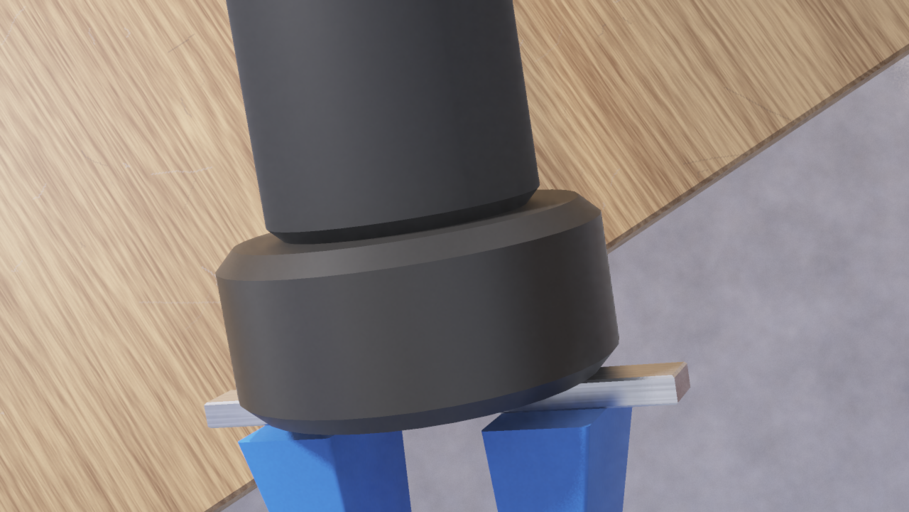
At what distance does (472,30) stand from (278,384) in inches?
3.03

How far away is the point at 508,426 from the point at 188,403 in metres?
0.335

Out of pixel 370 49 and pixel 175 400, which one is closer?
pixel 370 49

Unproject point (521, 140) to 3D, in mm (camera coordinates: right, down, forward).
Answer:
(13, -23, 274)

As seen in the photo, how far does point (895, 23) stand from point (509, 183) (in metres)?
0.391

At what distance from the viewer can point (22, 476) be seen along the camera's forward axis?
578mm

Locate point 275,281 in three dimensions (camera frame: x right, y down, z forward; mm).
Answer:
(-34, 5, 258)

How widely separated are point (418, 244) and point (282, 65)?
44mm

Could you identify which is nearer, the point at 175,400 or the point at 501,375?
the point at 501,375

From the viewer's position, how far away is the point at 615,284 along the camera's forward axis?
4.335ft

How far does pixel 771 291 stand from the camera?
131.9 centimetres

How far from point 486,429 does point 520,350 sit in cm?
2.4

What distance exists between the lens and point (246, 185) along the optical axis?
1.956 ft

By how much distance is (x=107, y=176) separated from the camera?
597mm

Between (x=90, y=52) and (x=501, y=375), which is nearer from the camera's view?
(x=501, y=375)

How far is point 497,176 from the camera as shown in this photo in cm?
26.7

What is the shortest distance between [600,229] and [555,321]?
0.027 meters

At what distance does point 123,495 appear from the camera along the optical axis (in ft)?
1.892

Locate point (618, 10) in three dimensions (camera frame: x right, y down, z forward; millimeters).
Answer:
(72, -108, 606)

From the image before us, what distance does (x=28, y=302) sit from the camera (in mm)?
589

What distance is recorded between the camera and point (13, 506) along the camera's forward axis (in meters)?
0.577
